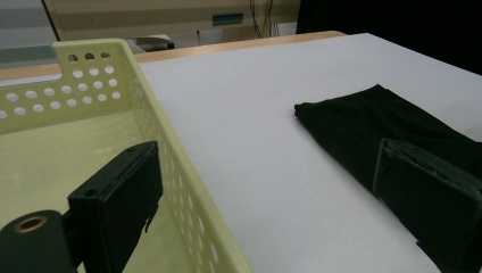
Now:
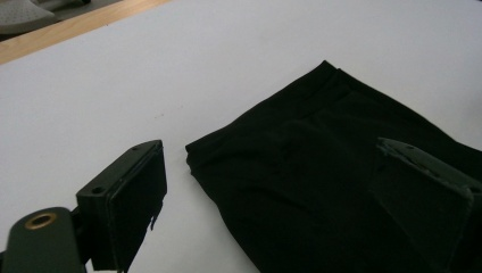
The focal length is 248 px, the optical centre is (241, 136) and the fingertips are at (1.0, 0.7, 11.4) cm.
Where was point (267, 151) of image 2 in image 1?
[344, 112]
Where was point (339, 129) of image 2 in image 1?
[386, 112]
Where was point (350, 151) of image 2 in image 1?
[392, 122]
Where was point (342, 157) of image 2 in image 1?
[387, 123]
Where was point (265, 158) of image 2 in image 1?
[342, 115]
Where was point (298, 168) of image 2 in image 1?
[361, 124]
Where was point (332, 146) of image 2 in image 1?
[382, 117]
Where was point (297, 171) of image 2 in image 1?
[360, 125]
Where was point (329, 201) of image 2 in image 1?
[378, 140]
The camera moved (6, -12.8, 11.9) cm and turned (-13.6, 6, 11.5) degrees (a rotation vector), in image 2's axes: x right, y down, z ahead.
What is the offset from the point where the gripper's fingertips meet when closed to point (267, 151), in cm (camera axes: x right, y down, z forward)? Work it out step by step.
In image 1: (344, 112)
Lens distortion: small
Corrected for the turn = (344, 112) rotated by (13.6, -6, -11.5) degrees = (307, 34)
Disparity in y = 34 - 151 = -117 px
Pixels from centre = 34 - 136 = -102 px
Depth = (focal length · move down - pixels from centre · move ahead) / disparity = (248 · (-12.8) - (-102) · 11.9) / (-117) = (-3174.4 - (-1213.8)) / (-117) = -1960.6 / (-117) = 16.8 cm
Right of the camera = (x - centre x) · depth / focal length = (267 - 241) · 16.8 / 248 = 1.8 cm
Down from the camera = (y - centre y) · depth / focal length = (151 - 136) · 16.8 / 248 = 1.0 cm
Offset = (right, down, depth) - fingertips = (1.8, 1.0, 16.8) - (1.0, 0.7, 11.4) = (0.8, 0.3, 5.4) cm
Would closing now pinch that exact spot? no
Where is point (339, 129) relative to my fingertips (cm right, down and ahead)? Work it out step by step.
In image 1: (386, 112)
Lens distortion: small
Corrected for the turn = (386, 112) rotated by (13.6, -6, -11.5) degrees = (348, 26)
Disparity in y = 26 - 129 = -103 px
Pixels from centre = 26 - 136 = -110 px
Depth = (focal length · move down - pixels from centre · move ahead) / disparity = (248 · (-12.8) - (-110) · 11.9) / (-103) = (-3174.4 - (-1309)) / (-103) = -1865.4 / (-103) = 18.1 cm
Right of the camera = (x - centre x) · depth / focal length = (339 - 241) · 18.1 / 248 = 7.2 cm
Down from the camera = (y - centre y) · depth / focal length = (129 - 136) · 18.1 / 248 = -0.5 cm
Offset = (right, down, depth) - fingertips = (7.2, -0.5, 18.1) - (1.0, 0.7, 11.4) = (6.2, -1.2, 6.7) cm
Would closing now pinch that exact spot? no
